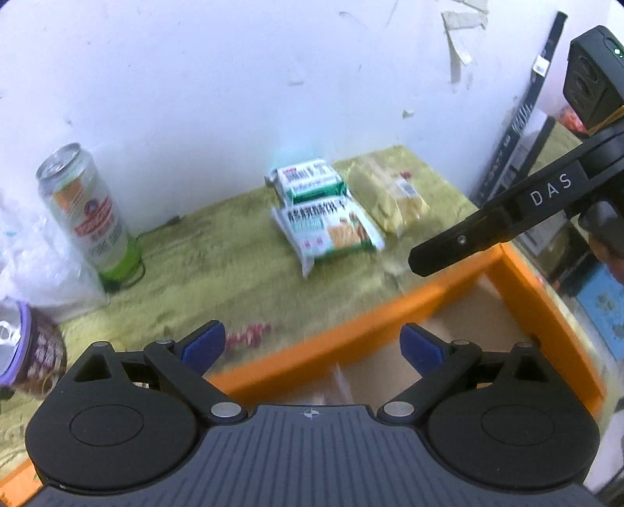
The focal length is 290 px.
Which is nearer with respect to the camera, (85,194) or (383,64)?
(85,194)

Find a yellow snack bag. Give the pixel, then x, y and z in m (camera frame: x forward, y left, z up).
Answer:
[390, 195], at (0.335, -0.094, 0.072)

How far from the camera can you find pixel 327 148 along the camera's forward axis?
1.342 feet

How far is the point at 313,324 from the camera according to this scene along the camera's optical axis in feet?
0.929

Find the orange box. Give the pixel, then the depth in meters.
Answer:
[351, 335], 0.223 meters

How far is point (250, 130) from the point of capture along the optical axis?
32.2cm

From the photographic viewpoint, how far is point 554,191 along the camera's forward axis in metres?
0.079

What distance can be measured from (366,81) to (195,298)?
0.350 m

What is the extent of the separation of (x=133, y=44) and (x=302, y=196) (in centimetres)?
25.9

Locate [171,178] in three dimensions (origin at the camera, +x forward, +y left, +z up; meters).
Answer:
(0.309, 0.166, 0.091)

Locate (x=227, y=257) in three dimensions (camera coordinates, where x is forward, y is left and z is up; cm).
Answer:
(32.5, 9.6, -0.2)

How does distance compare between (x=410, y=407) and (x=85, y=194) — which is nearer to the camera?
(x=410, y=407)

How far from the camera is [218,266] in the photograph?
1.042 ft

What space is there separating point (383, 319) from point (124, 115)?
31.1cm

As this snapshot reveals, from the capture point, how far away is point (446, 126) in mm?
518

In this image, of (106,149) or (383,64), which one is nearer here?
(106,149)

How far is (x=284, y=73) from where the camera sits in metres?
0.285

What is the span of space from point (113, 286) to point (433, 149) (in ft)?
2.036

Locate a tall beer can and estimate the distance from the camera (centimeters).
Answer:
(90,215), 21.3 centimeters

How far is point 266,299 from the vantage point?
0.297m
